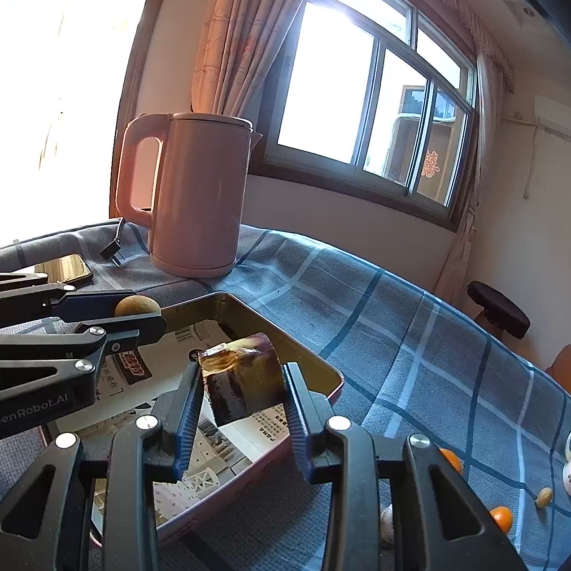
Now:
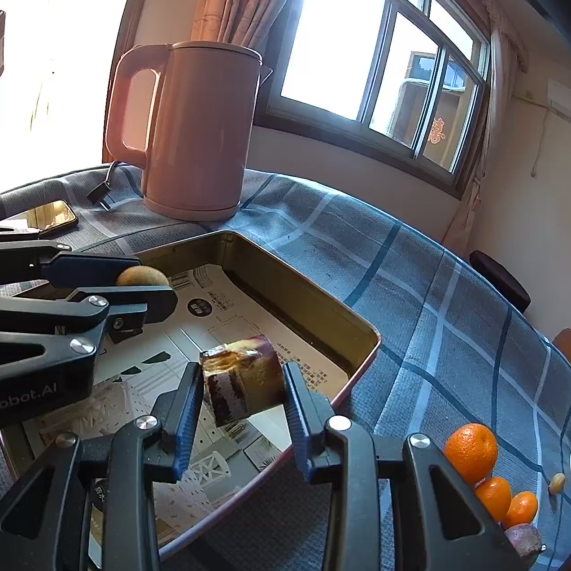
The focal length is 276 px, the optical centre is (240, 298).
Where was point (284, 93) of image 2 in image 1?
[281, 141]
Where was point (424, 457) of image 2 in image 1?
on the gripper
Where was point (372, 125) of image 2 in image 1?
[366, 167]
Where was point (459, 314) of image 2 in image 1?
[435, 351]
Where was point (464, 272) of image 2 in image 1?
[442, 312]
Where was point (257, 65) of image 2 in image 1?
[248, 133]
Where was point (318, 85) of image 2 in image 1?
[313, 131]
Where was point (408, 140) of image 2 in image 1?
[402, 178]
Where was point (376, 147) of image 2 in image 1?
[371, 189]
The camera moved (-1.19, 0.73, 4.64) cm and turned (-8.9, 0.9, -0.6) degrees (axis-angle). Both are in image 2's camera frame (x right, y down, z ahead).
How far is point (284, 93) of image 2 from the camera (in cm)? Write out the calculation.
Match in image 1: (281, 141)
Lens distortion: too large to triangulate
Estimated depth ~ 93.9 cm
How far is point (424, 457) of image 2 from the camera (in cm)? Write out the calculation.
Match in image 1: it moves with the camera, so can't triangulate
Estimated depth ~ 5.5 cm
